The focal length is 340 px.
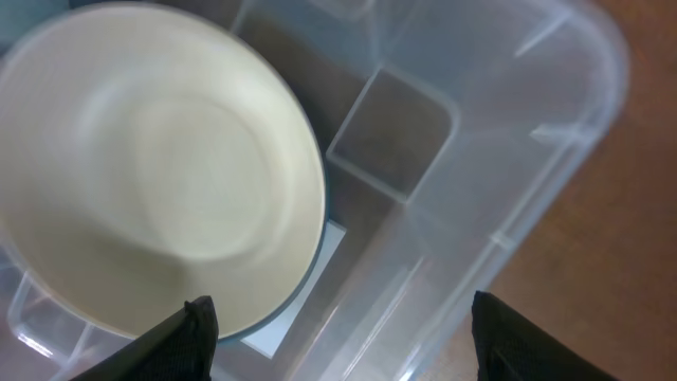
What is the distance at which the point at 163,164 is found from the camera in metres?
0.245

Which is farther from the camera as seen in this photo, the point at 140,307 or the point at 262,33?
the point at 262,33

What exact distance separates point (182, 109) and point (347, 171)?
12.4cm

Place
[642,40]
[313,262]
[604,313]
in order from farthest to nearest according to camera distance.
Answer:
[604,313] → [642,40] → [313,262]

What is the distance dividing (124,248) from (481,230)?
265 mm

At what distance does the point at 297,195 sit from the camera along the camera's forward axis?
0.214 metres

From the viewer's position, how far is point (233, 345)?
0.288m

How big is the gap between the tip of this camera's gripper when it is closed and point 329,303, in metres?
0.189

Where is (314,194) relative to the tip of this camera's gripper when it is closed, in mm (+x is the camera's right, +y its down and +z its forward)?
(-12, -32, 101)

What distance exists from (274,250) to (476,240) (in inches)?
5.88

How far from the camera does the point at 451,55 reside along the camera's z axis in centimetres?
24.3

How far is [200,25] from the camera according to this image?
0.596 feet

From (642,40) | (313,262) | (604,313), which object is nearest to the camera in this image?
(313,262)

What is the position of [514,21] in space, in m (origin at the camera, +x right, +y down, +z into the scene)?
(0.125, -0.116, 0.236)

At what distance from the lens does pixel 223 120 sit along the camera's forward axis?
0.767 ft

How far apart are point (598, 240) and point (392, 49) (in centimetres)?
20.4

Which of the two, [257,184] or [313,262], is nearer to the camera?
[313,262]

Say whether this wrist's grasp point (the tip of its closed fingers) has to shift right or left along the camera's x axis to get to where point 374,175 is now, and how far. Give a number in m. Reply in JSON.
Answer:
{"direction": "right", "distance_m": 0.030}

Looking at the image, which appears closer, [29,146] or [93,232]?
[29,146]

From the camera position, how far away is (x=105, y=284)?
23.5 cm

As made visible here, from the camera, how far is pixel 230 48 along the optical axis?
18.6 cm

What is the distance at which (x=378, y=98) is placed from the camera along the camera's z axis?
9.91 inches

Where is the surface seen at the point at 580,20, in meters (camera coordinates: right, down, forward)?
(0.167, -0.115, 0.232)

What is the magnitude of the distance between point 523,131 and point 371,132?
10.8 centimetres

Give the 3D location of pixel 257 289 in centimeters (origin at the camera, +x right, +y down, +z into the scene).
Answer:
(-5.1, 6.5, 22.3)

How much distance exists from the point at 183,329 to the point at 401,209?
0.202 metres

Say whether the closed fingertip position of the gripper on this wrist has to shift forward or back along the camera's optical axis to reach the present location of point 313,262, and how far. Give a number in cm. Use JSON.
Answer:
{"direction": "forward", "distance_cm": 10.5}
